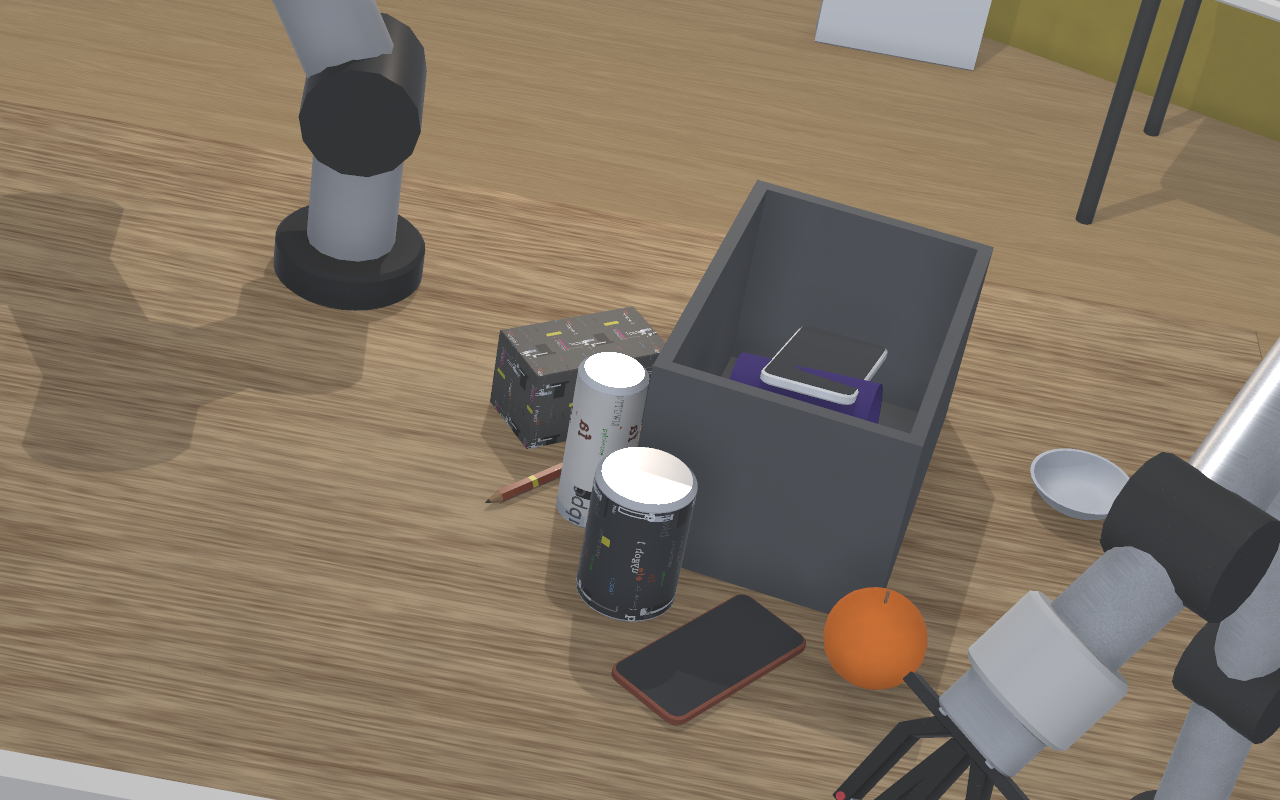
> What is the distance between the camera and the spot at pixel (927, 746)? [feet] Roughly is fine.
5
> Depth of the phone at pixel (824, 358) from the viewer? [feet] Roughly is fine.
6
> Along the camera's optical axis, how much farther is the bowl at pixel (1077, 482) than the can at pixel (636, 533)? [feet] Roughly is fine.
1
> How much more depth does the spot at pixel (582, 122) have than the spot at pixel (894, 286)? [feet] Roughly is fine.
6
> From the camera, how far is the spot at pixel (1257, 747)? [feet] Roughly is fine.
5
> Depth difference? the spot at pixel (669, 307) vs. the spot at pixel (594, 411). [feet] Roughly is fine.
1
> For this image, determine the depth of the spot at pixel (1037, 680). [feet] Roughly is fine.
4
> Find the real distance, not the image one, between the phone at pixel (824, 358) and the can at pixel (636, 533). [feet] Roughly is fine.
1
